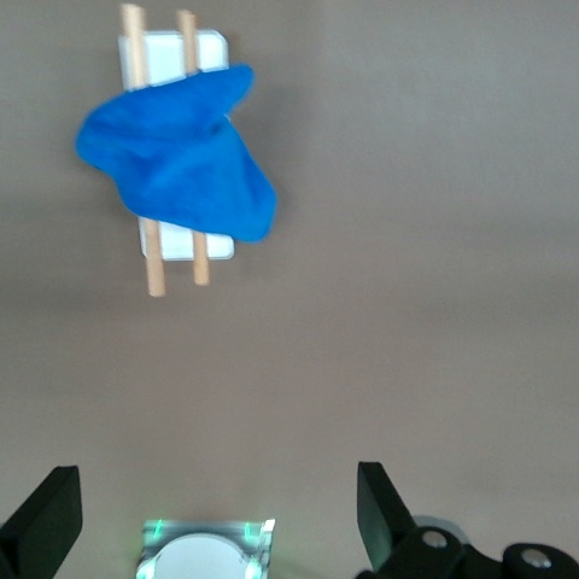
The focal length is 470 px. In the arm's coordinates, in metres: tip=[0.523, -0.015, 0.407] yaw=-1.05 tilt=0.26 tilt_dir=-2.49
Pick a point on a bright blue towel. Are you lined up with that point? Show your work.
Bright blue towel: pixel (181, 151)
Going straight down, the gripper lands at: (229, 230)
Gap right in the picture ≈ -0.036 m
Gap up in the picture ≈ 0.097 m
Picture right, in the arm's axes = (cos(yaw), sin(yaw)) = (cos(-1.05), sin(-1.05)) = (0.498, -0.867)
Picture up, in the arm's axes = (-sin(yaw), cos(yaw)) = (0.867, 0.498)
Move = gap right * picture right + gap up * picture up = -0.036 * (0.498, -0.867) + 0.097 * (0.867, 0.498) = (0.066, 0.080) m
Target = tip + move = (0.523, -0.015) + (0.066, 0.080) = (0.589, 0.065) m
Length of the move = sqrt(0.066^2 + 0.080^2) = 0.104 m
Lined up (within 0.02 m)? 0.104 >= 0.02, so no
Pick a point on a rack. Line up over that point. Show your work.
Rack: pixel (155, 259)
Going straight down, the gripper lands at: (229, 230)
Gap right in the picture ≈ -0.067 m
Gap up in the picture ≈ 0.002 m
Picture right, in the arm's axes = (cos(yaw), sin(yaw)) = (cos(-1.05), sin(-1.05)) = (0.498, -0.867)
Picture up, in the arm's axes = (-sin(yaw), cos(yaw)) = (0.867, 0.498)
Move = gap right * picture right + gap up * picture up = -0.067 * (0.498, -0.867) + 0.002 * (0.867, 0.498) = (-0.032, 0.059) m
Target = tip + move = (0.523, -0.015) + (-0.032, 0.059) = (0.491, 0.044) m
Length of the move = sqrt((-0.032)^2 + 0.059^2) = 0.067 m
Lined up already (within 0.02 m)? 0.067 >= 0.02, so no
